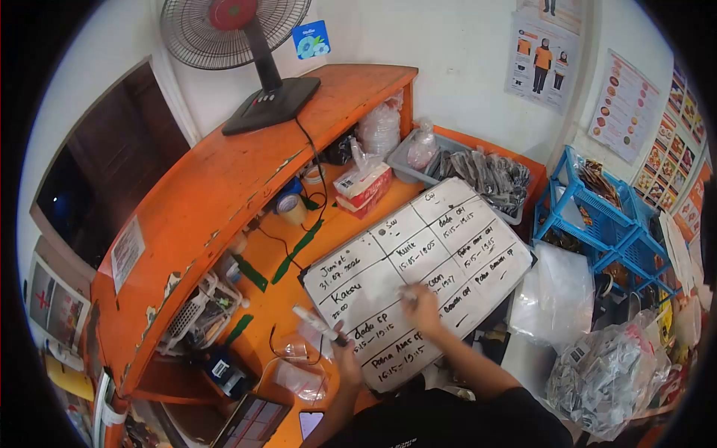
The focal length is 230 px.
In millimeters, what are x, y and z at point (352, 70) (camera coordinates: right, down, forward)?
(-67, -614, 705)

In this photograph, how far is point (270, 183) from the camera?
0.387m

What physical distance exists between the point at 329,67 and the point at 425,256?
33.54 inches

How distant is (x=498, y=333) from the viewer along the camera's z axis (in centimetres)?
93.6

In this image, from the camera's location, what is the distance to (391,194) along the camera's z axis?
84.2 centimetres

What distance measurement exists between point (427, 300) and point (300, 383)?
1.338 ft

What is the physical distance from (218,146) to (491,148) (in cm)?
94.5

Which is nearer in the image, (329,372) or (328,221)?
(329,372)

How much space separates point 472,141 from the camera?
0.794m

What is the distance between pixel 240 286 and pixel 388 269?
20.89 inches

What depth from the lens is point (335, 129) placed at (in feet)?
1.567

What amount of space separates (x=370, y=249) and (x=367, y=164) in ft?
0.940

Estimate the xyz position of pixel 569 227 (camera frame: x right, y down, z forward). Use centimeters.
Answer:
(61.8, -1.6, 51.0)

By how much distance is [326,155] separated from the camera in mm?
979

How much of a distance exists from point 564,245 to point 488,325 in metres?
0.547

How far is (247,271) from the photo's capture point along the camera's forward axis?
746mm

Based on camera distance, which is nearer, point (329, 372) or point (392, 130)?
point (329, 372)

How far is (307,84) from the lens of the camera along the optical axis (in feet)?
1.902

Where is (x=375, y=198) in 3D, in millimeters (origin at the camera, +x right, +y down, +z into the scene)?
(18, -121, 804)

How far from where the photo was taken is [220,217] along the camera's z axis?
1.107 feet
